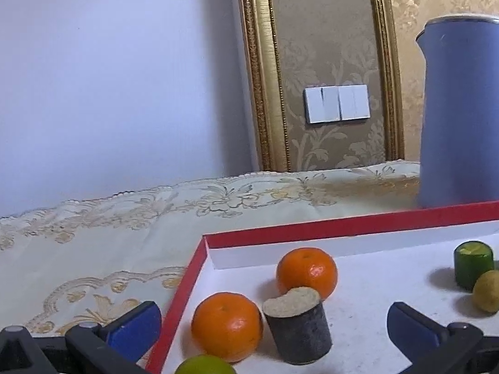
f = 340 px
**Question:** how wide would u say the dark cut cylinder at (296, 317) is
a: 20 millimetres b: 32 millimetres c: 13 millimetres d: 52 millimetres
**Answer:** b

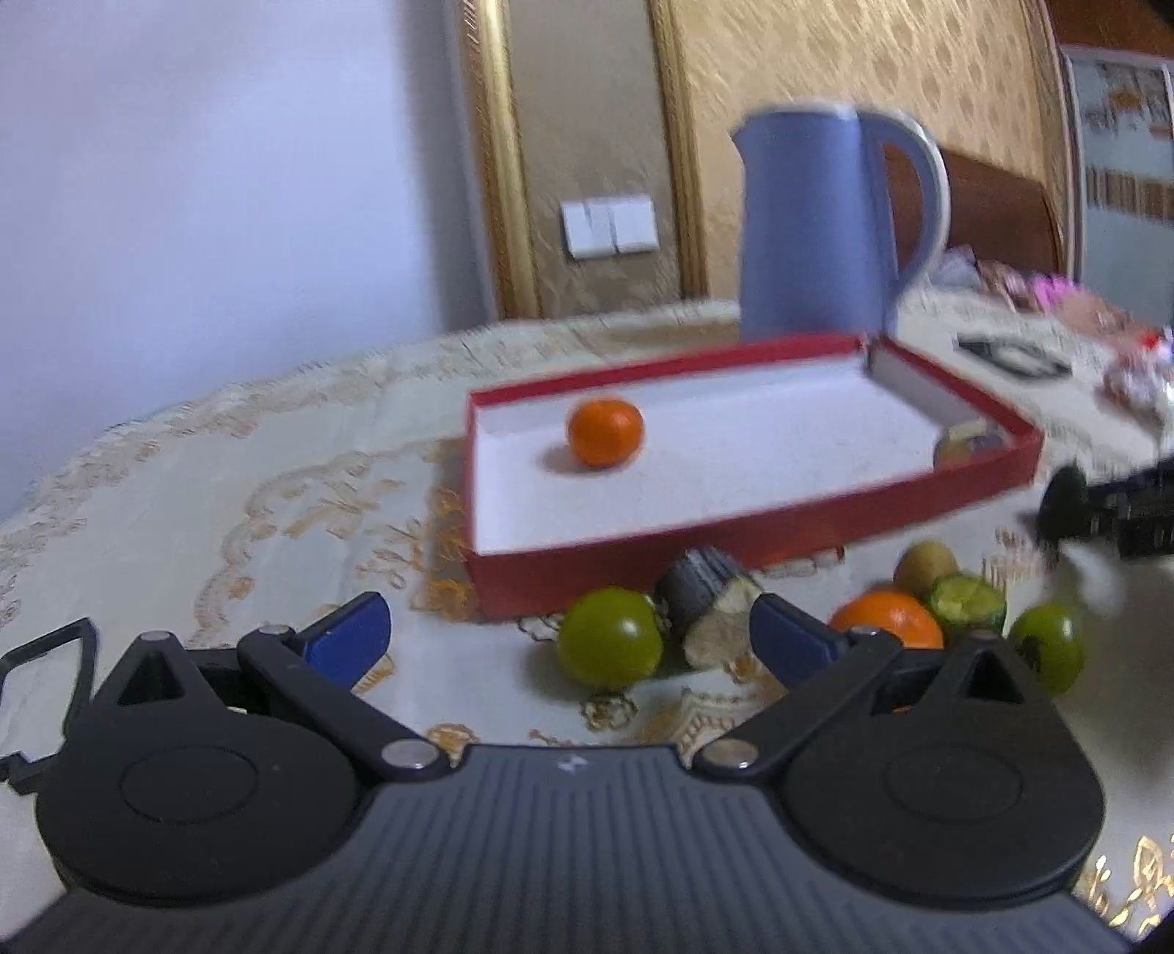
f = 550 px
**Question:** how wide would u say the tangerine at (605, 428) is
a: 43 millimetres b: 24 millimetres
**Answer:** a

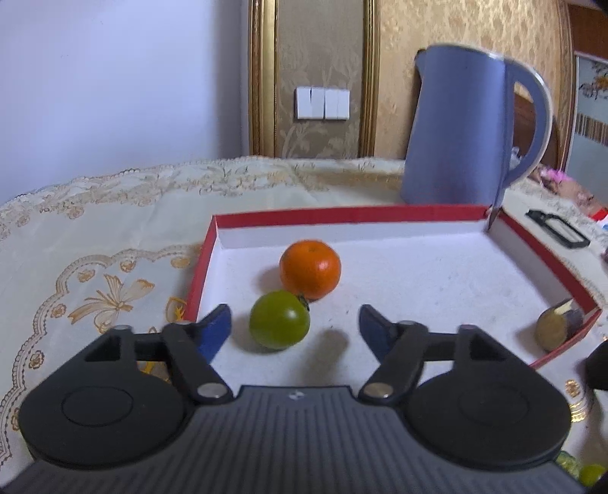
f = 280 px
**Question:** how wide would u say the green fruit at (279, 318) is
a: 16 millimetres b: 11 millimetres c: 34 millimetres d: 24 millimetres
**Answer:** c

